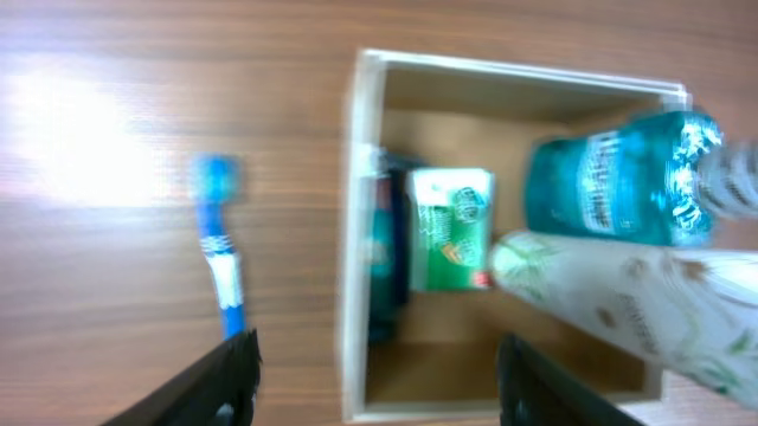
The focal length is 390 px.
(1) Slicing the image top to bottom at a point between the green-and-white Dettol soap pack and the bottle located at [637, 184], would the green-and-white Dettol soap pack be in the right or left half?
Solution: Left.
(2) Which way, left or right in the image, would the bottle located at [637, 184] be shoved if the green-and-white Dettol soap pack were pushed straight into it?
Solution: Right.
